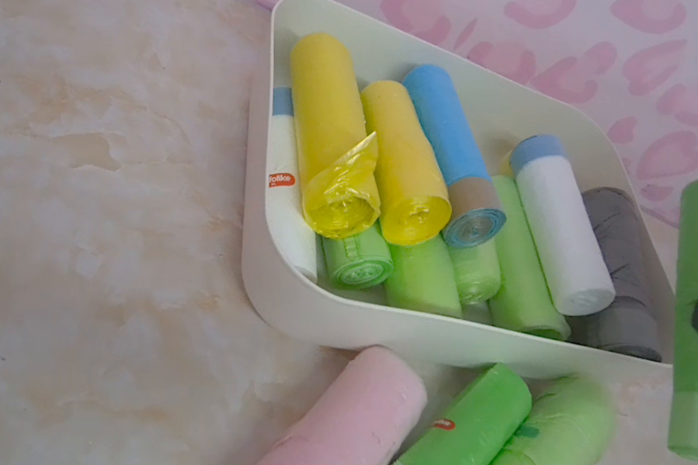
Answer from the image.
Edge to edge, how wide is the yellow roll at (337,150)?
2 in
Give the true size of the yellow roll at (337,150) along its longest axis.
5 in
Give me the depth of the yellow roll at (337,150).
13 in
